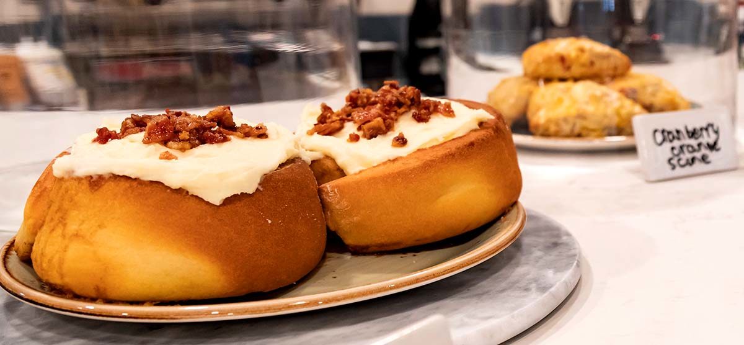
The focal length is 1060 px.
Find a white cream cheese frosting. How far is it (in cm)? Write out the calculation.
Position in the image: (190, 164)
Edge pixels: (54, 162), (300, 155)
Size in the image = sqrt((300 - 54)**2 + (162 - 155)**2) = 246 px
Physical size ~ 9.4 cm
Distance from the camera = focal length * physical size / size in the image = 1060 * 9.4 / 246 = 40.5 cm
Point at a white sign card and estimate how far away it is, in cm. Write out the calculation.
Position in the image: (685, 143)
Edge pixels: (636, 146), (735, 139)
Size in the image = sqrt((735 - 636)**2 + (146 - 139)**2) = 99 px
Physical size ~ 6.1 cm
Distance from the camera = focal length * physical size / size in the image = 1060 * 6.1 / 99 = 65.3 cm
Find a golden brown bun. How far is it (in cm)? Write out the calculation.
Position in the image: (172, 237)
Edge pixels: (18, 240), (323, 236)
Size in the image = sqrt((323 - 18)**2 + (240 - 236)**2) = 305 px
Physical size ~ 11.5 cm
Distance from the camera = focal length * physical size / size in the image = 1060 * 11.5 / 305 = 40.0 cm
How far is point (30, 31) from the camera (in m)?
0.519
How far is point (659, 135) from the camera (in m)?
0.645
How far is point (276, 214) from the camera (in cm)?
41.5
